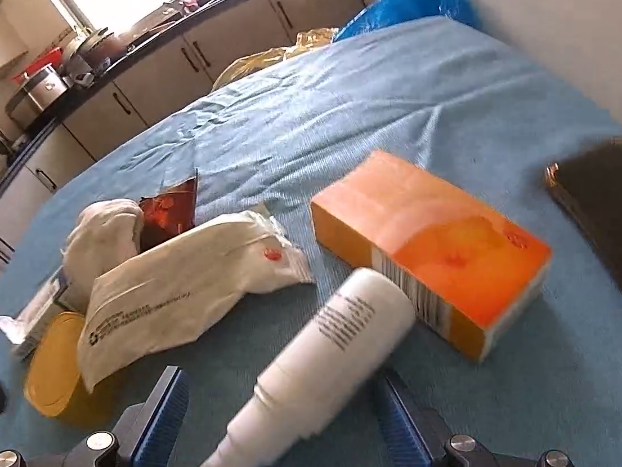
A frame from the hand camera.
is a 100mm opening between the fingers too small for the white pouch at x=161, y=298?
No.
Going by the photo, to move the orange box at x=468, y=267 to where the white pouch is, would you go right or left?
Left.
